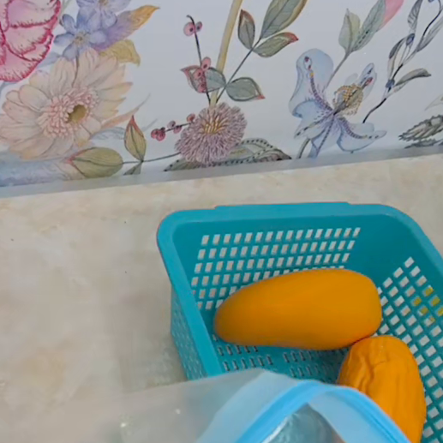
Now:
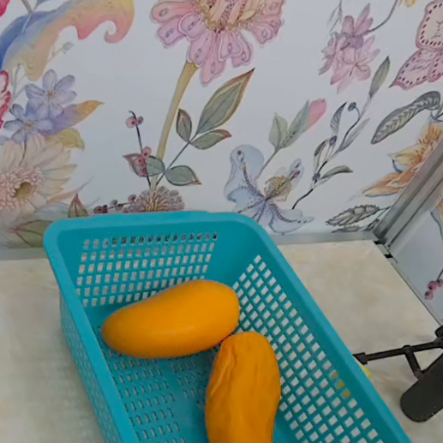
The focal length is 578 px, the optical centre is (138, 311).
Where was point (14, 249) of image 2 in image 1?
[69, 181]
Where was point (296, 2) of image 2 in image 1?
out of view
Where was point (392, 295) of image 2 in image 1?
out of view
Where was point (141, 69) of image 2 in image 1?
out of view
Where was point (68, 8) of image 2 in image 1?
out of view
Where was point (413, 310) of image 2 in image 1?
out of view
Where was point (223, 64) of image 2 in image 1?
out of view
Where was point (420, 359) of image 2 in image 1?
out of view
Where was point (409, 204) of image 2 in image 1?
out of view
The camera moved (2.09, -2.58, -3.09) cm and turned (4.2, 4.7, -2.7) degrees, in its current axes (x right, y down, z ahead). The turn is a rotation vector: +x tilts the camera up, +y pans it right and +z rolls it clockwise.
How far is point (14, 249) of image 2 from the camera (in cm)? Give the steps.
Match in image 1: (69, 181)
Lens distortion: small, but non-square pixels can throw off triangulation
Depth by eye ≈ 66.3 cm
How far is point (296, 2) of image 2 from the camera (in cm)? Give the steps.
Match in image 1: out of view, so can't triangulate
Depth by eye ≈ 58.6 cm
